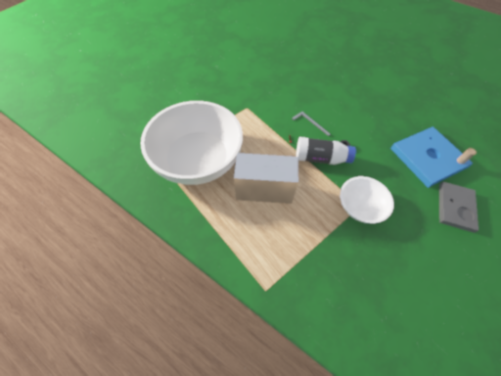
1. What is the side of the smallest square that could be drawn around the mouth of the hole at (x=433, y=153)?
2.6cm
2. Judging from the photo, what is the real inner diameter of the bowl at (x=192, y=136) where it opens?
16.6cm
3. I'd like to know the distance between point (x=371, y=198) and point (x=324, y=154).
11.3cm
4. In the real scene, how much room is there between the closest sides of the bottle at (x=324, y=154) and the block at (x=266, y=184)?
3.7cm
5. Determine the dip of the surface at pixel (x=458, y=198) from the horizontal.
1 degree
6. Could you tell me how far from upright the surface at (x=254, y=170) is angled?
90 degrees
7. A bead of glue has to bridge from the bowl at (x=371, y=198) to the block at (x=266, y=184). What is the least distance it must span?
7.8cm
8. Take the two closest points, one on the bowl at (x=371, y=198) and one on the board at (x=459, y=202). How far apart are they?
8.8cm
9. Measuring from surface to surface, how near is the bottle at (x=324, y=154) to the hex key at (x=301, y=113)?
4.0cm
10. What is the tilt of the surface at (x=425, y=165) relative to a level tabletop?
1 degree
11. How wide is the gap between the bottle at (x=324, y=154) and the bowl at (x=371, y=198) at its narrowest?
3.6cm
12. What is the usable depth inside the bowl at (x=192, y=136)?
5.2cm
